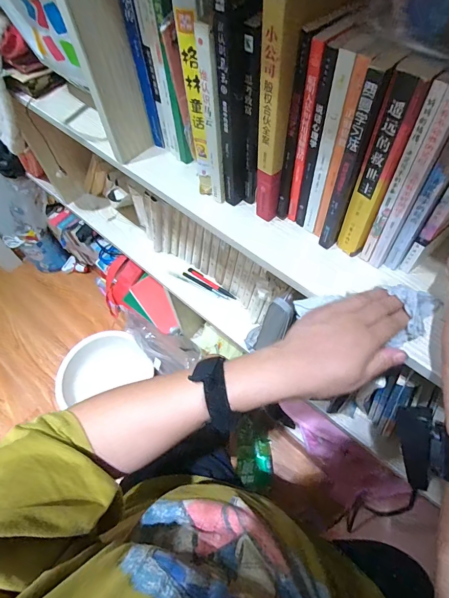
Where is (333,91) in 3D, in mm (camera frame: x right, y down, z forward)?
(95, -182, 302)

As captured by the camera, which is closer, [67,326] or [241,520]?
[241,520]

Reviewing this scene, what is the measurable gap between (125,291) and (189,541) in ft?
2.738

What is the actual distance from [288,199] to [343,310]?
0.542ft

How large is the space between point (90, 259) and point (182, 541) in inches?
44.02

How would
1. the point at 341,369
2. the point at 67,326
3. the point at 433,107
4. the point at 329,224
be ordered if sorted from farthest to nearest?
the point at 67,326 > the point at 329,224 > the point at 341,369 > the point at 433,107

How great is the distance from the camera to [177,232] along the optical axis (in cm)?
77.2

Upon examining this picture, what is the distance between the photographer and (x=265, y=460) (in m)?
0.972

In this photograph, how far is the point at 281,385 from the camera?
323 mm

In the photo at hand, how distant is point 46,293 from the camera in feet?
4.567

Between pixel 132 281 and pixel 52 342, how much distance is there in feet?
1.522

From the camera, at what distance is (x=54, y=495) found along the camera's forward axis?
0.249 meters

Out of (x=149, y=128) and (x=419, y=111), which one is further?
(x=149, y=128)

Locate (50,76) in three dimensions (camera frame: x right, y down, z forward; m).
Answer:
(-0.315, -0.405, 0.627)

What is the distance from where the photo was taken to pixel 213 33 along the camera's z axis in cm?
30.8

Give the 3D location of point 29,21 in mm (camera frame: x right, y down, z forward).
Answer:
(-275, -393, 487)

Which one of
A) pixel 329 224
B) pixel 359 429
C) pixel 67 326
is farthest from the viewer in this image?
pixel 67 326

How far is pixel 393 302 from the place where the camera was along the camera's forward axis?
0.377 metres

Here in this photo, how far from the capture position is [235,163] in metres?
0.424

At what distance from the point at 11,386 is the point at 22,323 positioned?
9.22 inches

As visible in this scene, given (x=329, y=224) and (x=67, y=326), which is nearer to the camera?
(x=329, y=224)

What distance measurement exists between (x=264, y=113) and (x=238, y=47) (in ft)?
0.195

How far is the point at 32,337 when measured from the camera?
4.231 feet
